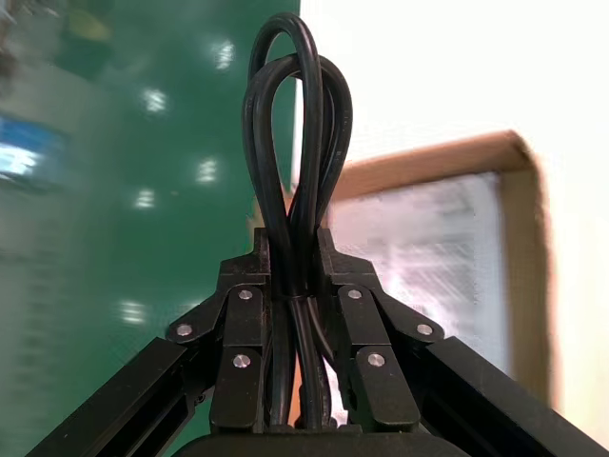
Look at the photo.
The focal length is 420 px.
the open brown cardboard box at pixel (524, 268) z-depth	27.9 cm
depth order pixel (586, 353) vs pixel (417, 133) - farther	pixel (417, 133)
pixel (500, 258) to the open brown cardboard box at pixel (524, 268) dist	1.6 cm
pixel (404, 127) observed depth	35.6 cm
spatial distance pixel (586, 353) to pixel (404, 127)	20.5 cm
